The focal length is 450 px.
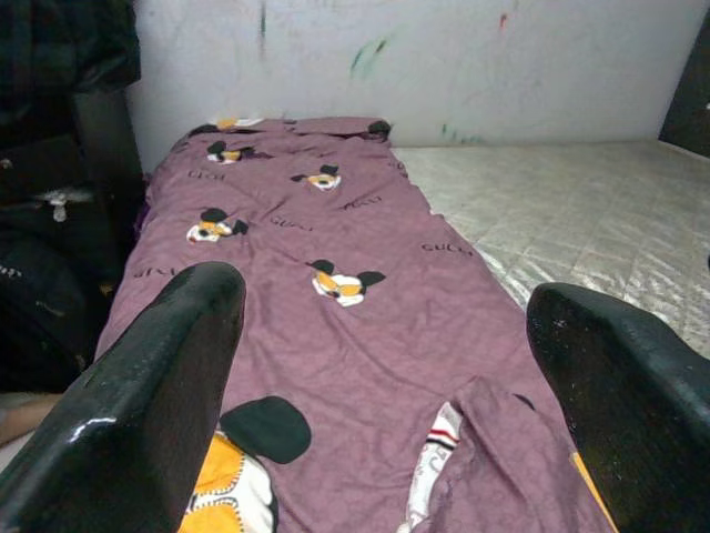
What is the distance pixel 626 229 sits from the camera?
39.82 inches

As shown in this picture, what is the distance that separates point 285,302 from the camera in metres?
0.685

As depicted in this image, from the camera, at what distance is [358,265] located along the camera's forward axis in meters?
0.790

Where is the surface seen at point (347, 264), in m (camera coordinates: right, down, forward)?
(-0.019, -0.002, 0.789)

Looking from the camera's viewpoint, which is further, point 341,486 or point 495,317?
point 495,317

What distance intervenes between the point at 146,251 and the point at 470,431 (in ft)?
2.112

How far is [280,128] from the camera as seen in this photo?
130.7 cm

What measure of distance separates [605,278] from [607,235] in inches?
7.84

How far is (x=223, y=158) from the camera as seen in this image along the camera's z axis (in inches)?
46.54

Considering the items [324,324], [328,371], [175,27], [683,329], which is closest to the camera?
[328,371]

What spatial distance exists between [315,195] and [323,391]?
1.906ft

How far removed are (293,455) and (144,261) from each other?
49.1 cm

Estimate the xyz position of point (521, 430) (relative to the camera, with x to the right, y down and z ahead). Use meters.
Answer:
(0.163, 0.164, 0.451)

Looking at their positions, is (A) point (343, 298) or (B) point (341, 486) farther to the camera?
(A) point (343, 298)

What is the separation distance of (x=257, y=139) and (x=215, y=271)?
124.5cm

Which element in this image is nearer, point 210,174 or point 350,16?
point 210,174

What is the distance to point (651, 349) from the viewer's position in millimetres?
67

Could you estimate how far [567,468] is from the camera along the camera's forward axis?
1.407ft

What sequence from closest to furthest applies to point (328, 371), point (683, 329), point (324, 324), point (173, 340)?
point (173, 340) → point (328, 371) → point (324, 324) → point (683, 329)

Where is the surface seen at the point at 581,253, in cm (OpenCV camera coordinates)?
(44.5, -2.5, 90.1)

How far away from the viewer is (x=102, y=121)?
1047mm

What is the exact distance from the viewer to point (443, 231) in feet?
2.956

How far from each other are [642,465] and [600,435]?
0.010 m
